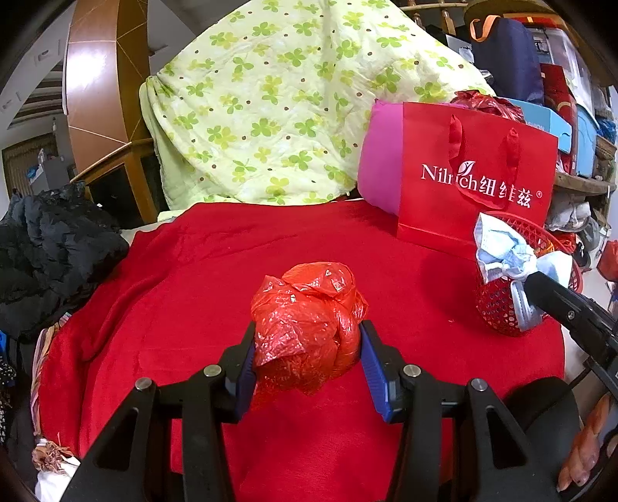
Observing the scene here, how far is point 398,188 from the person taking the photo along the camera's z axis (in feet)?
1.925

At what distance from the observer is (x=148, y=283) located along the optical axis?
52.6 centimetres

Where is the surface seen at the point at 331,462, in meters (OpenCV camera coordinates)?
(0.025, 0.219, 0.193)

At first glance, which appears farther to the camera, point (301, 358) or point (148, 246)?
point (148, 246)

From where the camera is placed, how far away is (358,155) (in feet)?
2.856

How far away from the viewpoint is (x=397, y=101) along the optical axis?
0.615 meters

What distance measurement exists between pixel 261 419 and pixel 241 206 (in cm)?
67.2

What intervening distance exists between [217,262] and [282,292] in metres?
0.534

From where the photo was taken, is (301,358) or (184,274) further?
(184,274)

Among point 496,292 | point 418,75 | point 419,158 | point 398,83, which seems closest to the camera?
point 496,292

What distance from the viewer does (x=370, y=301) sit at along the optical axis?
40.0cm

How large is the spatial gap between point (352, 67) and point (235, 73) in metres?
0.518

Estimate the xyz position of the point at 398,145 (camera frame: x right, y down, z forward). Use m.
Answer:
(0.242, -0.323, 0.548)

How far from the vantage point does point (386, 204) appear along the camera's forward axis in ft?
2.205

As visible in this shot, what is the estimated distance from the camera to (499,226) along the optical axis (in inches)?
3.99

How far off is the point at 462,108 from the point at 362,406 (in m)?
0.518

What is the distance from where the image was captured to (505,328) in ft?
0.900

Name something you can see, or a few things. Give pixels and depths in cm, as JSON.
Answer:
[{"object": "crumpled red plastic bag", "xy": [307, 317], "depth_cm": 9.5}]
